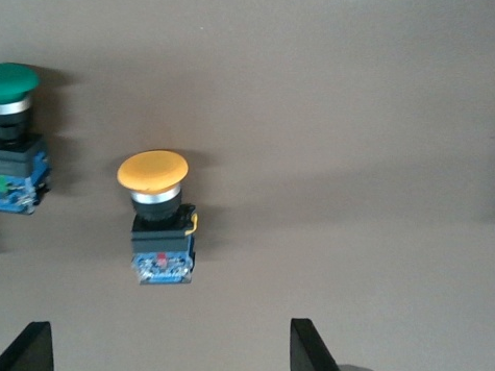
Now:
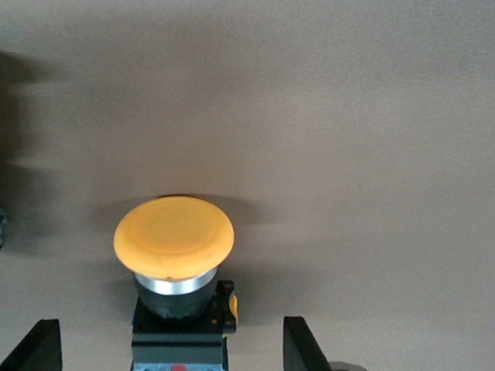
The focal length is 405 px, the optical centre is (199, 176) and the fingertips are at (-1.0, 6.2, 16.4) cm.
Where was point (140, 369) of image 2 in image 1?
[137, 258]
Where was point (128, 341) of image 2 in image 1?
[130, 241]
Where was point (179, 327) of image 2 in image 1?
[159, 228]
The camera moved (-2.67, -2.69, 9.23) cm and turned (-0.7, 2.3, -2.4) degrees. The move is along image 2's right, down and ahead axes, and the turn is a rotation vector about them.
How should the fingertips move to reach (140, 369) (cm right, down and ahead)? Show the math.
Match in image 1: (137, 258)
Lens distortion: small
With the camera's turn undone = (137, 258) rotated by (0.7, -2.3, 2.4) degrees = (117, 250)
Shift in y = 250 − 369 = -119 px
Pixels from centre = 250 − 176 = 74 px
Depth = (focal length × move down − pixels from centre × move ahead) / shift = (405 × (-2.69) − 74 × 9.23) / (-119) = (-1089.45 − 683.02) / (-119) = -1772.47 / (-119) = 14.9 cm
Right of the camera = (x − centre x) × depth / focal length = (140 − 199) × 14.9 / 405 = -2.2 cm
Down from the camera = (y − centre y) × depth / focal length = (369 − 176) × 14.9 / 405 = 7.1 cm
From the fingertips = (right, down, depth) − fingertips = (-2.2, 7.1, 14.9) − (-1.0, 6.2, 16.4) = (-1.2, 0.9, -1.5) cm
Would the fingertips close on that exact spot? yes
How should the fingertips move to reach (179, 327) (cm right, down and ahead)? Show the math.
Match in image 1: (159, 228)
Lens distortion: small
With the camera's turn undone = (159, 228) rotated by (0.7, -2.3, 2.4) degrees = (141, 221)
Shift in y = 221 − 327 = -106 px
Pixels from centre = 221 − 176 = 45 px
Depth = (focal length × move down − pixels from centre × move ahead) / shift = (405 × (-2.69) − 45 × 9.23) / (-106) = (-1089.45 − 415.35) / (-106) = -1504.8 / (-106) = 14.2 cm
Right of the camera = (x − centre x) × depth / focal length = (179 − 199) × 14.2 / 405 = -0.7 cm
Down from the camera = (y − centre y) × depth / focal length = (327 − 176) × 14.2 / 405 = 5.3 cm
From the fingertips = (right, down, depth) − fingertips = (-0.7, 5.3, 14.2) − (-1.0, 6.2, 16.4) = (0.3, -0.9, -2.2) cm
Would the fingertips close on that exact spot? maybe
